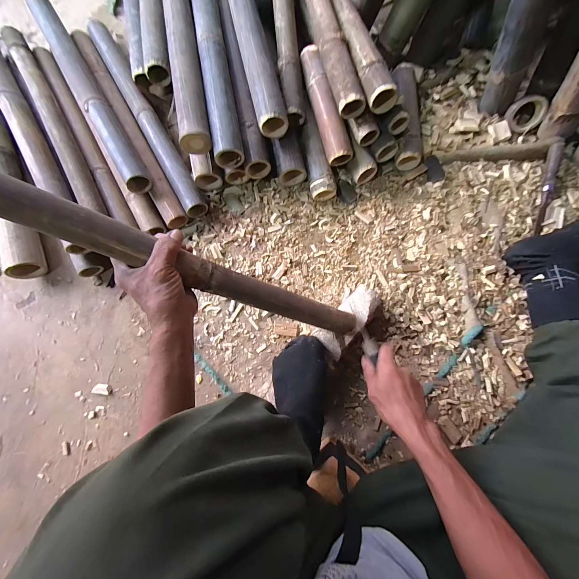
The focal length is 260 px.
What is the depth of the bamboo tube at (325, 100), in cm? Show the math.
Edges: (305, 46), (342, 165)
Physical size ≈ 28.1 cm
Apparent size = sqrt((342 - 305)^2 + (165 - 46)^2) = 125 px
Depth = focal length * physical size / apparent size = 260 * 28.1 / 125 = 58.4 cm
